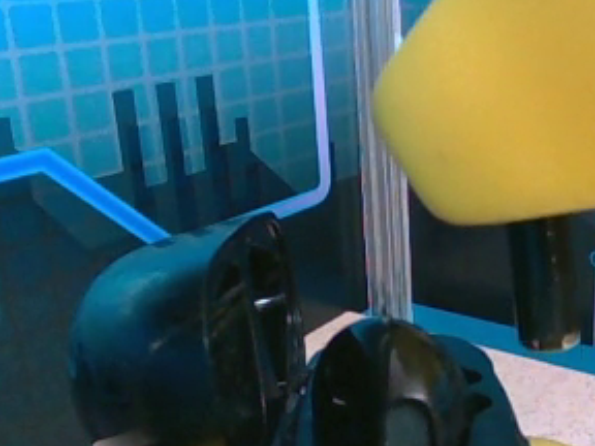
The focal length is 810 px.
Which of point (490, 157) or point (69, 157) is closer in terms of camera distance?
point (490, 157)

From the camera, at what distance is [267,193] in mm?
816

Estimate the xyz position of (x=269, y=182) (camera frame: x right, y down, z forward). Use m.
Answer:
(-0.026, -0.041, 0.817)

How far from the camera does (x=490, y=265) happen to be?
876 mm

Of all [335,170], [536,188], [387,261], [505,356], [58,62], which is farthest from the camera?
[387,261]

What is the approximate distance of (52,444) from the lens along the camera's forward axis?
678 mm

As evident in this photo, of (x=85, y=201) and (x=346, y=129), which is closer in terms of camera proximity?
(x=85, y=201)

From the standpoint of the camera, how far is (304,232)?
86.3cm

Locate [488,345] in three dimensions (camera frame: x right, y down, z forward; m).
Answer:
(0.205, 0.132, 0.851)

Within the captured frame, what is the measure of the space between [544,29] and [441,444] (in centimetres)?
3.3

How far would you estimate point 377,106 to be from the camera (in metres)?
0.07

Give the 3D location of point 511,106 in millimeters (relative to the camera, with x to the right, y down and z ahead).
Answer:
(17, -9, 63)

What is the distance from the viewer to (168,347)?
67 millimetres

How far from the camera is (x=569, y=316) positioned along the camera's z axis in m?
0.07

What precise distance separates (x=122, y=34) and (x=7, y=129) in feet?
0.41

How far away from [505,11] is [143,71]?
0.66 metres

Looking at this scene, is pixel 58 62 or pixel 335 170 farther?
pixel 335 170

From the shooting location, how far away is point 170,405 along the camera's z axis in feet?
0.22

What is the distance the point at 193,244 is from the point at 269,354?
0.041 feet

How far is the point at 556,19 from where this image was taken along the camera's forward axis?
0.188 feet

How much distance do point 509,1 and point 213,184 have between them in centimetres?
71.1

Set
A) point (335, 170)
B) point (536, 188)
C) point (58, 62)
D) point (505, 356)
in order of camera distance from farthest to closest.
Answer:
point (335, 170)
point (505, 356)
point (58, 62)
point (536, 188)

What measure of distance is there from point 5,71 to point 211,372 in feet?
1.94
